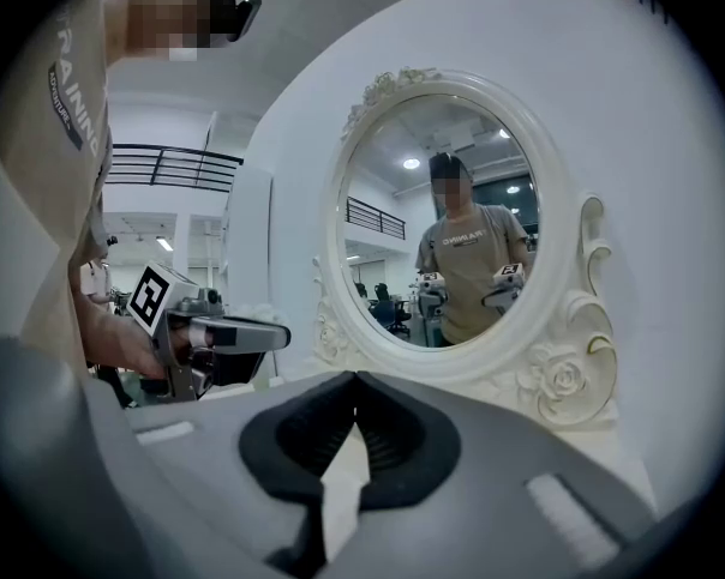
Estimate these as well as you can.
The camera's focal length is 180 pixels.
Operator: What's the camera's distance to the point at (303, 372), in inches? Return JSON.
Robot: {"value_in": 19.0}
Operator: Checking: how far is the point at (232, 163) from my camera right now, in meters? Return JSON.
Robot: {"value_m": 2.644}
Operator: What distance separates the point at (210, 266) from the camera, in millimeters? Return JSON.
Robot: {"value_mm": 3094}
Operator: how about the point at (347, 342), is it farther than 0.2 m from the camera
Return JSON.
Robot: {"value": true}
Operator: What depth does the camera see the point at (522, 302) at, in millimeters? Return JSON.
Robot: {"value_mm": 201}
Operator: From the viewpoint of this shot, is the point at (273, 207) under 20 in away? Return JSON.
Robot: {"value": false}
